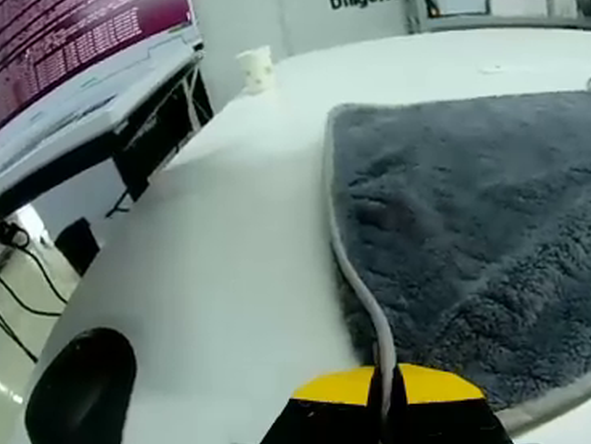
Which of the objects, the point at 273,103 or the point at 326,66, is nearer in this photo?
the point at 273,103

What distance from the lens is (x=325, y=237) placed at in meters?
0.210

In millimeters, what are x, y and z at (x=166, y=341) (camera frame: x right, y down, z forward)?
(-78, 66, 178)

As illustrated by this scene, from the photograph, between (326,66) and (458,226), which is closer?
(458,226)

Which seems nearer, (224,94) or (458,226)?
(458,226)

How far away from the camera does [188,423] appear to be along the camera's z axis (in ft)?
0.432

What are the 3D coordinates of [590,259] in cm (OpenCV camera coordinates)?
(13.4, 1.9, 11.4)

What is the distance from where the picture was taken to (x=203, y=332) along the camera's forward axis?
0.176 metres

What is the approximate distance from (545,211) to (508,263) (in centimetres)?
4.8

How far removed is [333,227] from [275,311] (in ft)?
0.203

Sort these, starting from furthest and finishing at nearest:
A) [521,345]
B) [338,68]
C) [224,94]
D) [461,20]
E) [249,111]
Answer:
[224,94] → [461,20] → [338,68] → [249,111] → [521,345]

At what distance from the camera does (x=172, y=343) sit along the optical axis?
0.175 metres

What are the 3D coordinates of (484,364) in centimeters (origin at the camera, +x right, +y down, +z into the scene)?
(6.6, 5.4, 10.3)

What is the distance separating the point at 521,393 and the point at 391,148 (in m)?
0.204

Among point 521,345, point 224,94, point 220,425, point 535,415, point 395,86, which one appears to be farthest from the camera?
point 224,94

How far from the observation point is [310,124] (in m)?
0.394

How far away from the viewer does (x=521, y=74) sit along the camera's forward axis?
0.386m

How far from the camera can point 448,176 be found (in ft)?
0.665

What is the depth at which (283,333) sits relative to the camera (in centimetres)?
15.9

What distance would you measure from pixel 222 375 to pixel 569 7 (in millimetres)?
2956

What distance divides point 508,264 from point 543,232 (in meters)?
0.031

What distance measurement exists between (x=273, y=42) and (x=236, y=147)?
2315 mm

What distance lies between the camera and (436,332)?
12.0cm
